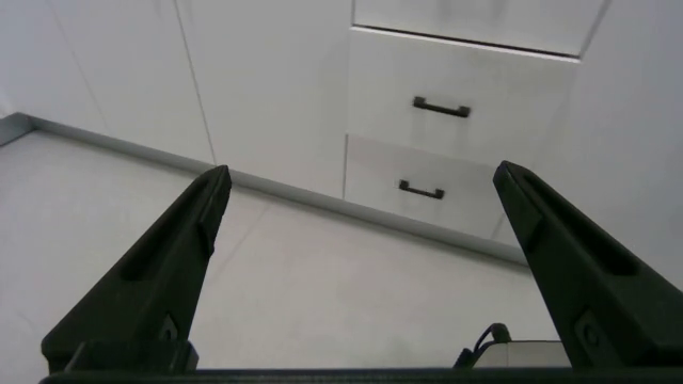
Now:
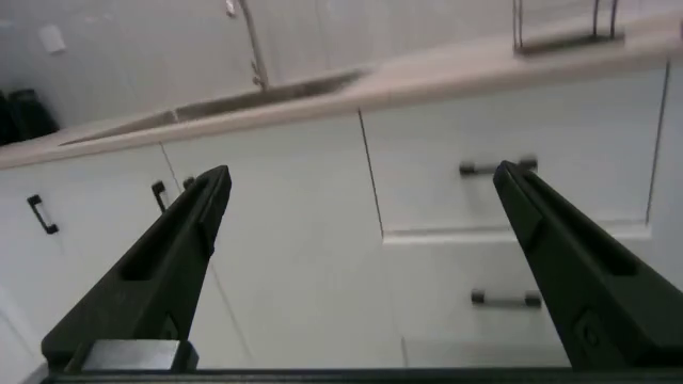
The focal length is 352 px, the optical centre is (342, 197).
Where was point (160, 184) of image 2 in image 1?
out of view
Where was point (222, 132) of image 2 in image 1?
out of view
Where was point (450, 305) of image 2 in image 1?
[394, 108]
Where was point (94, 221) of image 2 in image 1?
out of view
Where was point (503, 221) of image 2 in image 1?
[461, 32]
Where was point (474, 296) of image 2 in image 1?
[416, 99]
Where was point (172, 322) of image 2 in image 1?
on the gripper
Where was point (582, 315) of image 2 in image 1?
on the gripper
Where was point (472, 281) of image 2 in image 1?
[418, 86]
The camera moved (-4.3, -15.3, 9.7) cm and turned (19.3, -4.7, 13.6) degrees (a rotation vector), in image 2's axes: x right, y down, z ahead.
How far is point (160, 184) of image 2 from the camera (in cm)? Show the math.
Match in image 1: out of view, so can't triangulate
Depth: about 71.9 cm
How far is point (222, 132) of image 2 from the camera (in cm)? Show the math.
Match in image 1: out of view, so can't triangulate
Depth: about 62.7 cm
